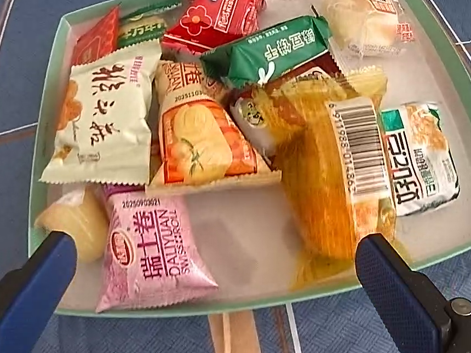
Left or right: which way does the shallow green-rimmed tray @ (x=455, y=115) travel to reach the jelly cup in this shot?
Left
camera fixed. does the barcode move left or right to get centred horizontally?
Left
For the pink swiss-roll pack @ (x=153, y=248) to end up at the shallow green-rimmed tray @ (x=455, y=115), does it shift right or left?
Right
